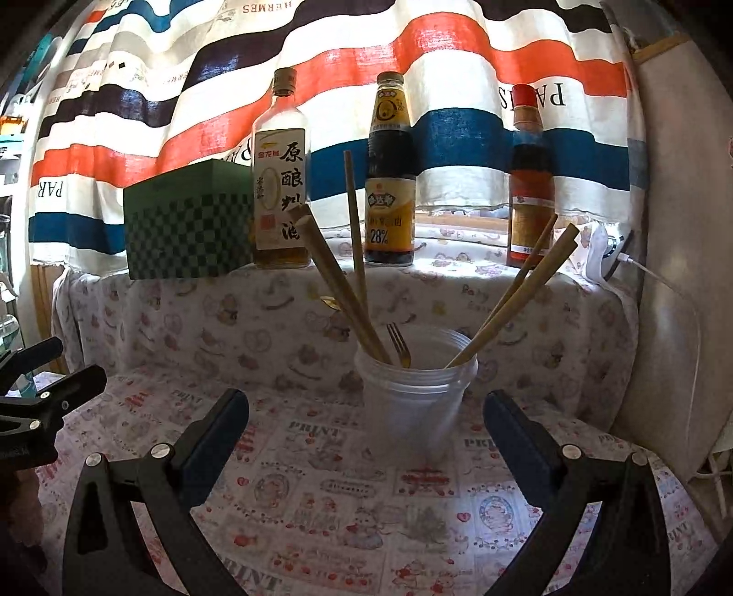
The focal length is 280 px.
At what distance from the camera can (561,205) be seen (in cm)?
27.2

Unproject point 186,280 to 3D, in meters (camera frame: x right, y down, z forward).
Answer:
(-0.227, -0.037, 0.300)

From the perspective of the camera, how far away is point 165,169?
32.4cm

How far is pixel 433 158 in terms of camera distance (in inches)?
9.98

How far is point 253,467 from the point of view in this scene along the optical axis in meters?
0.202

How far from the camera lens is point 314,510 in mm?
167

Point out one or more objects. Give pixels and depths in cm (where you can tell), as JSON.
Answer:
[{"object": "translucent plastic cup", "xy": [415, 394], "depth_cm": 18.0}, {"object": "fork", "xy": [397, 342]}]

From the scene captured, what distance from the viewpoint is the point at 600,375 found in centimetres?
28.2

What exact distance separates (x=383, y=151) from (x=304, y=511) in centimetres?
35.1

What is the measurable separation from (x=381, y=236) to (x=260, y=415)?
239 millimetres

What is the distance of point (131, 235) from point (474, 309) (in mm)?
440

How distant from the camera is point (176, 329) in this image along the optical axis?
0.320 m

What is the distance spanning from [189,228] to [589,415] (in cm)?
58.4

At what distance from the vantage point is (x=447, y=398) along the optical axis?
18.6 centimetres

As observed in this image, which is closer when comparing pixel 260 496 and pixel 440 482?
pixel 260 496

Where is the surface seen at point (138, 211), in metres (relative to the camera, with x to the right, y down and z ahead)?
(-0.296, -0.127, 0.259)

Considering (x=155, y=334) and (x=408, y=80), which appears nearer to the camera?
(x=408, y=80)

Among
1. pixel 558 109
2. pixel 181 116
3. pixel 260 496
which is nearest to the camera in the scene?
pixel 260 496
